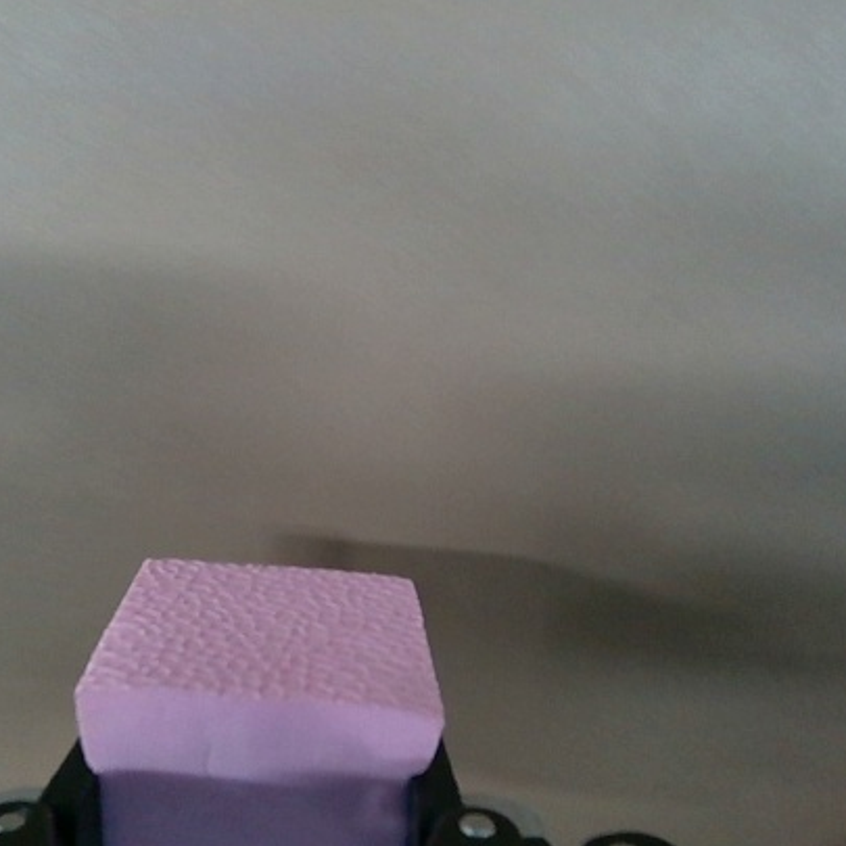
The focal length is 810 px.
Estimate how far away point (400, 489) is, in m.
0.219
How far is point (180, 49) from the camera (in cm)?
19.2
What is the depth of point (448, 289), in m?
0.203
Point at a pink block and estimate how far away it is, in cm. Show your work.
Position in the image: (260, 713)
Edge pixels: (88, 761), (427, 761)
Apparent span = 427 − 88 = 339 px
True span ≈ 5.5 cm
Distance = focal length × true span / apparent span = 810 × 5.5 / 339 = 13.1 cm
